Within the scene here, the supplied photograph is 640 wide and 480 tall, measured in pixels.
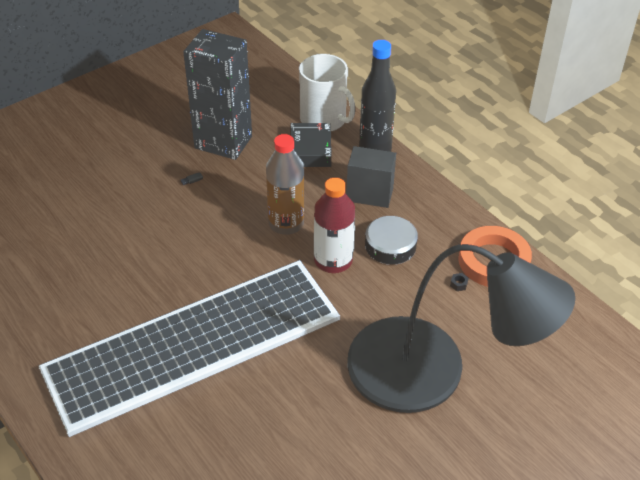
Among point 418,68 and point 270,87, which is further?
point 418,68

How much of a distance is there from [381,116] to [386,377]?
49.4 centimetres

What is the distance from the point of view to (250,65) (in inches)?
76.05

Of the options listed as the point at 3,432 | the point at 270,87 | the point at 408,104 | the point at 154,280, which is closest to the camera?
the point at 154,280

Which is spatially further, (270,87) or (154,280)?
(270,87)

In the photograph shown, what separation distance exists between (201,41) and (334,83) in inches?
9.90

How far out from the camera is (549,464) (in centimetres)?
131.6

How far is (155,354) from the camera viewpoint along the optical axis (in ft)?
4.652

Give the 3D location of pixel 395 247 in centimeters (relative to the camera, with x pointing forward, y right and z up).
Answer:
(154.4, 12.1, -1.2)

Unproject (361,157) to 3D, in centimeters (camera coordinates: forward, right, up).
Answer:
(161.7, 7.0, 13.9)

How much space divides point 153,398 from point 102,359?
0.338 feet

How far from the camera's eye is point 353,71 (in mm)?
3404

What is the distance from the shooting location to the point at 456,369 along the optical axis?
55.19 inches

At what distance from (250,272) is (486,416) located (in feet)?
1.451

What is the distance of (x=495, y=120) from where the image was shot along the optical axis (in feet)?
10.577

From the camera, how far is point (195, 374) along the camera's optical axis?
139.8 cm

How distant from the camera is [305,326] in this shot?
4.789ft
